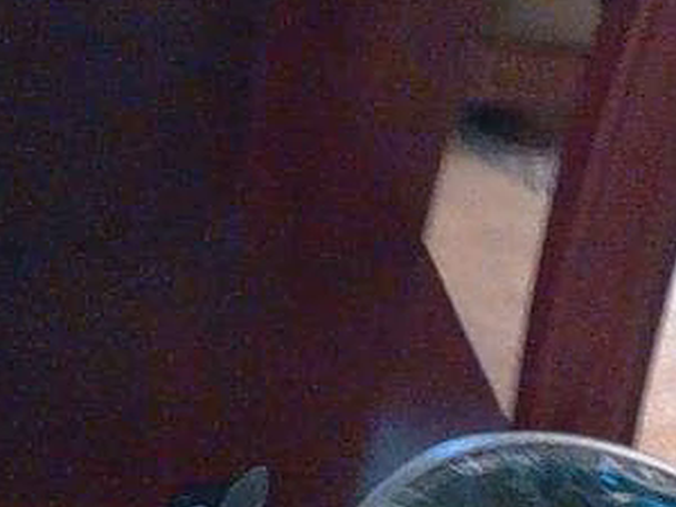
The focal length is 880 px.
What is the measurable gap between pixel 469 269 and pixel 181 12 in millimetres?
433

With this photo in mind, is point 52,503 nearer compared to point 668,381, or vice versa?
point 52,503

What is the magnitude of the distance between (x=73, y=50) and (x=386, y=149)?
27.0 cm

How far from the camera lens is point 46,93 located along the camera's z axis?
2.301ft

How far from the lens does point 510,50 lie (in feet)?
3.759

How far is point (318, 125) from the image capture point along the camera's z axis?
76.9 centimetres

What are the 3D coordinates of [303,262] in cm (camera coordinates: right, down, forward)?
(-3.0, 0.9, 83.1)

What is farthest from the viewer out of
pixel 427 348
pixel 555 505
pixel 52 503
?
pixel 427 348

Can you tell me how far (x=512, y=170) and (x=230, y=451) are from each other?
0.686 metres

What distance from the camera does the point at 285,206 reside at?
800 millimetres

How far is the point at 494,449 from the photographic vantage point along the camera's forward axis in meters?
0.393

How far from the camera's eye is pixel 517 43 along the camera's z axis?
44.92 inches

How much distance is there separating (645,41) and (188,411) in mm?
442

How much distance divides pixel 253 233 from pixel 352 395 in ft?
0.604

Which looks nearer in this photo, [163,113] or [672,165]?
[672,165]

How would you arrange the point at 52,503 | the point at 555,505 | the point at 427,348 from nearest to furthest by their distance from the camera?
the point at 555,505, the point at 52,503, the point at 427,348

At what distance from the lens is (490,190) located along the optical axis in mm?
1139

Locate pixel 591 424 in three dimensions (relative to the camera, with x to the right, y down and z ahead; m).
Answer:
(0.141, 0.095, 0.475)

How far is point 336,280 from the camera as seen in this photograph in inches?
32.87

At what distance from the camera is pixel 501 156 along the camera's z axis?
122.5cm

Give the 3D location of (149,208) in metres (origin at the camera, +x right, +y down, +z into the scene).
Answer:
(-0.156, -0.038, 0.768)

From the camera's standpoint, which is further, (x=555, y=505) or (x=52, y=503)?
(x=52, y=503)

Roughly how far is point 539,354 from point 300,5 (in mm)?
378
